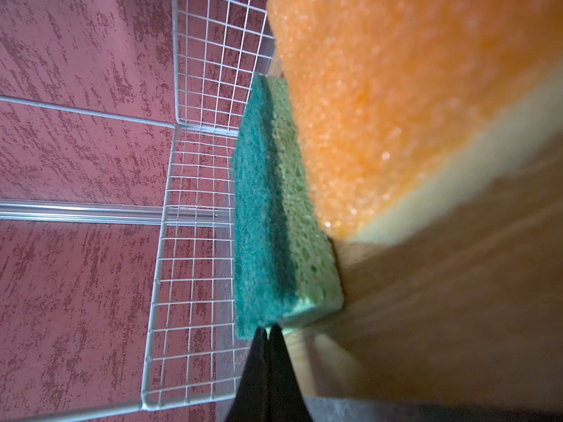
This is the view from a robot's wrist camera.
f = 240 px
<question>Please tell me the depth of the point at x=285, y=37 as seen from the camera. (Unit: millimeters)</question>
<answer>87</answer>
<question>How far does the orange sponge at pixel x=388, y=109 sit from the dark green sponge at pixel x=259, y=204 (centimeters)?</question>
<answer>5.9</answer>
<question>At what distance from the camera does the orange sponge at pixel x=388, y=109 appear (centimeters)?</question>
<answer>5.1</answer>
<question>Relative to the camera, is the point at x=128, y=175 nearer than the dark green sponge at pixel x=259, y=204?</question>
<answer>No.</answer>
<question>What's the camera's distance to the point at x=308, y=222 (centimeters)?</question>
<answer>8.4</answer>
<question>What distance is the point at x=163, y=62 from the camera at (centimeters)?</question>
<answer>28.6</answer>
